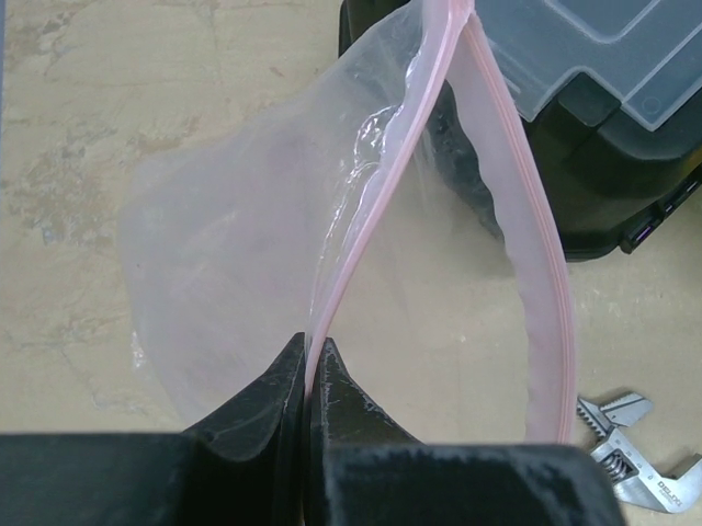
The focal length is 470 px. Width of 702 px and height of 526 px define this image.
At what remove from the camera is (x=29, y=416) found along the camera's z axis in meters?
0.41

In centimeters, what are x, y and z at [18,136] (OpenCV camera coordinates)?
(-32.4, -12.3, 44.7)

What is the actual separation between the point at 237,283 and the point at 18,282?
0.22 meters

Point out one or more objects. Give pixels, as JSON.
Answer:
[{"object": "clear zip-top bag", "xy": [230, 242]}]

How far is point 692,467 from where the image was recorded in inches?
13.01

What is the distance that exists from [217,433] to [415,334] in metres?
0.31

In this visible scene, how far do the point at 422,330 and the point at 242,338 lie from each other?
0.484 feet

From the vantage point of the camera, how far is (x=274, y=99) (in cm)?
41.7

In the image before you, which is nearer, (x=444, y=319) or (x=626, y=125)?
(x=626, y=125)

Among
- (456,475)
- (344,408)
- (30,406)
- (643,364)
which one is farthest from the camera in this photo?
(30,406)

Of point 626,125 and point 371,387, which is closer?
point 626,125

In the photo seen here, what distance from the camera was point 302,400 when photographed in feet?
0.31

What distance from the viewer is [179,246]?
16.22 inches

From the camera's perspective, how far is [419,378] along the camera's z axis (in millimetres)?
373

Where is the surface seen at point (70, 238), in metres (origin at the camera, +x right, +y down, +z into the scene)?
(-0.258, -0.023, 0.426)

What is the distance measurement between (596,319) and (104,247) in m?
0.42

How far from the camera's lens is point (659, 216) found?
26.1 cm

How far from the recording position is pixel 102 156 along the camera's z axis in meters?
0.43
